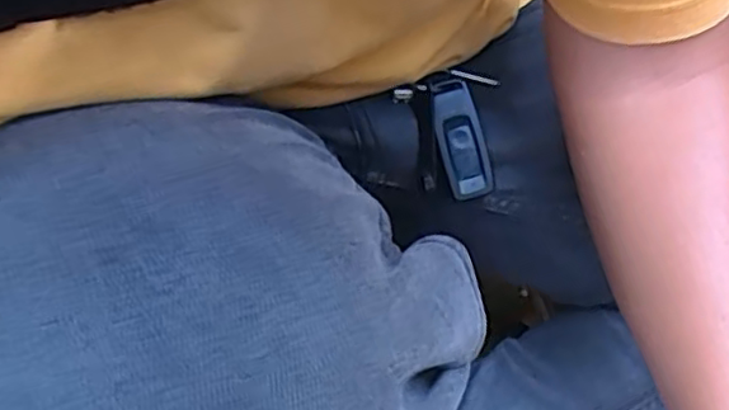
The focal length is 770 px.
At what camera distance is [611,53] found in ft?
1.138

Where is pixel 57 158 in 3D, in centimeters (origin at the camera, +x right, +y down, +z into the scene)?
(-8.6, -1.3, 23.7)

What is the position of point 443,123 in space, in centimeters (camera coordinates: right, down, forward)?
(4.7, -4.6, 43.9)

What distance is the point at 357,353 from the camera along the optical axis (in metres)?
0.186

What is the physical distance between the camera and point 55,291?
183 millimetres

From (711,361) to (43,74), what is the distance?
28.0cm

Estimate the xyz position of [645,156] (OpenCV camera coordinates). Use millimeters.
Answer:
(132, -23, 345)

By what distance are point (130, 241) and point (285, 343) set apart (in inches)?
1.73

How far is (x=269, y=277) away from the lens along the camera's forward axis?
182mm

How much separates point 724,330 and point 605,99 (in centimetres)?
12.0

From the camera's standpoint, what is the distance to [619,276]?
36.1 cm

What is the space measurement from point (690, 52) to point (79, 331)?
0.284 meters

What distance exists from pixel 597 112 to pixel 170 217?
23.3 centimetres

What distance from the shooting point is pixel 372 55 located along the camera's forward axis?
1.177 feet

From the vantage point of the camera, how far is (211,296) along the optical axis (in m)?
0.176

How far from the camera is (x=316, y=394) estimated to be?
0.177 meters

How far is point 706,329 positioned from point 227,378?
0.236 metres

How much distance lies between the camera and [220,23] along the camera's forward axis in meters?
0.266
